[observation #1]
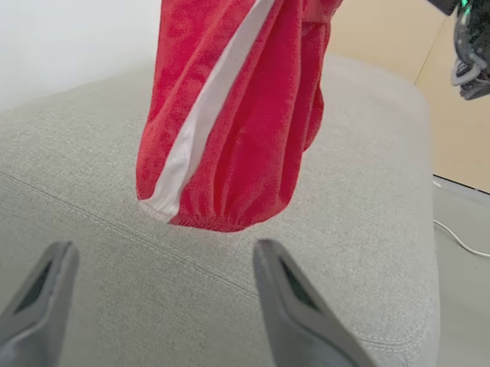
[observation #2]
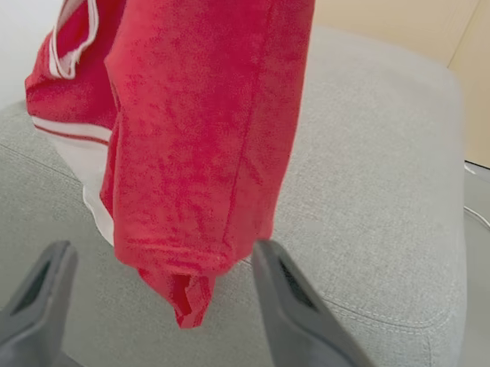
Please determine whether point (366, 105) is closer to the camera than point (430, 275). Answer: no
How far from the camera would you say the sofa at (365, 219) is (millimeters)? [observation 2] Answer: 430 millimeters
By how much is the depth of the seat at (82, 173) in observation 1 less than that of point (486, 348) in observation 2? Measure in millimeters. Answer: 469 millimeters
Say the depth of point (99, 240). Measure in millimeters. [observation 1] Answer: 379 millimeters
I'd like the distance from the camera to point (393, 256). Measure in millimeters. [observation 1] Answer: 438 millimeters
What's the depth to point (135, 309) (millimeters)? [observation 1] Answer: 369 millimeters
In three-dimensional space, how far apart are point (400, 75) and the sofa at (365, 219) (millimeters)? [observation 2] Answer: 525 millimeters
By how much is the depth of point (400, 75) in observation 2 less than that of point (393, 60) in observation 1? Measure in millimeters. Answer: 771 millimeters
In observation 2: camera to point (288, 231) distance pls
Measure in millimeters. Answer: 392 millimeters
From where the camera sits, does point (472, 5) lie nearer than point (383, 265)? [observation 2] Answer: no
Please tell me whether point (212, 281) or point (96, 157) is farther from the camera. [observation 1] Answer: point (96, 157)
